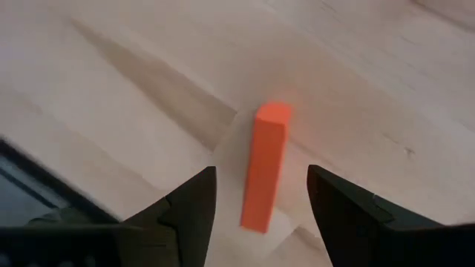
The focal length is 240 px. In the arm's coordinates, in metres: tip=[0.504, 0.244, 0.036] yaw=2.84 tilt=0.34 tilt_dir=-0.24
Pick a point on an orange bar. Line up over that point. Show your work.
Orange bar: at (272, 117)
Going straight down, the gripper lands at: (266, 173)
Error right in the image: about 0.001 m
Error up in the image: about 0.025 m
Image right, in the arm's axes = (cos(yaw), sin(yaw)) = (cos(2.84), sin(2.84)) = (-0.955, 0.297)
Image up, in the arm's axes = (-sin(yaw), cos(yaw)) = (-0.297, -0.955)
Move = error right * image right + error up * image up = 0.001 * (-0.955, 0.297) + 0.025 * (-0.297, -0.955) = (-0.008, -0.024) m
New position = tip + move = (0.504, 0.244) + (-0.008, -0.024) = (0.496, 0.220) m
Distance to move = sqrt((-0.008)^2 + (-0.024)^2) = 0.025 m
Already lined up (within 0.02 m)? 0.025 >= 0.02, so no
